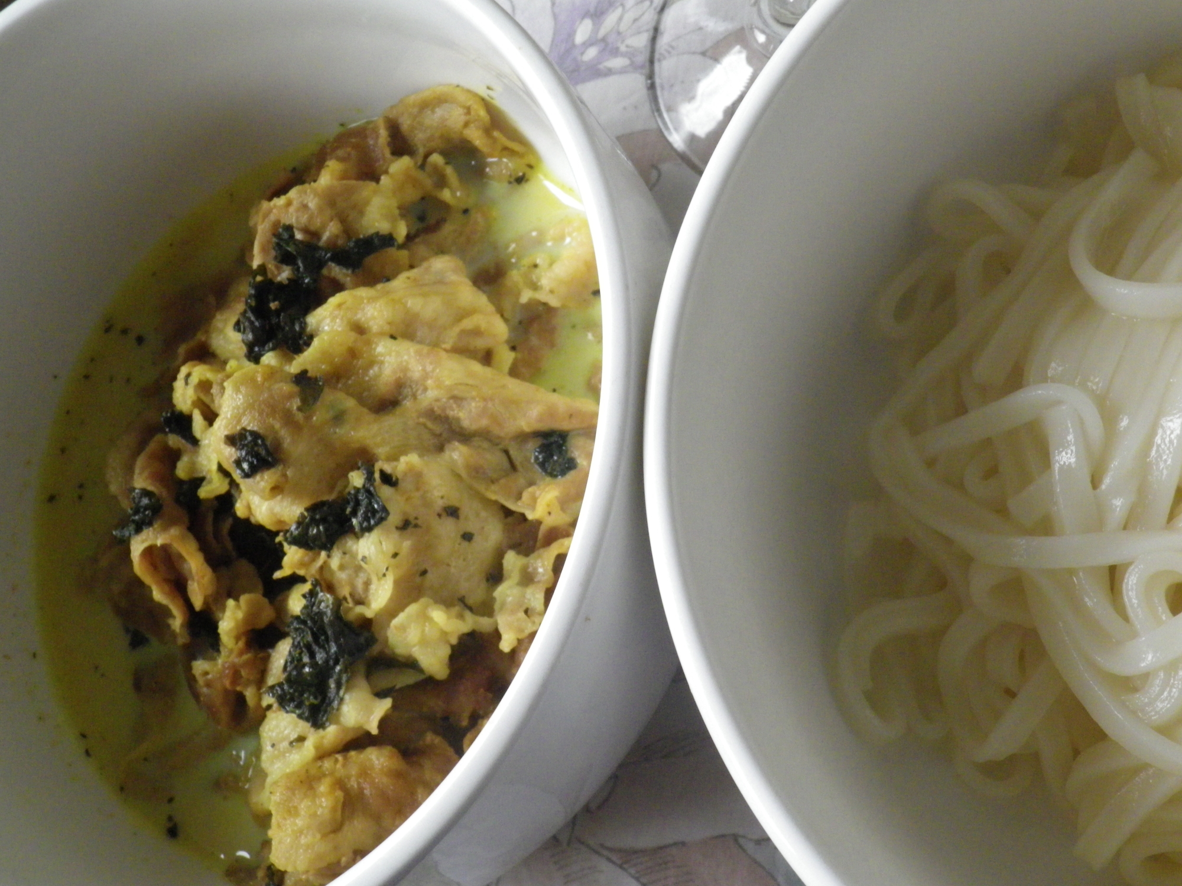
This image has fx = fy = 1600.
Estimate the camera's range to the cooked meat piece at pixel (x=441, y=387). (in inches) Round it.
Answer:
10 inches or so.
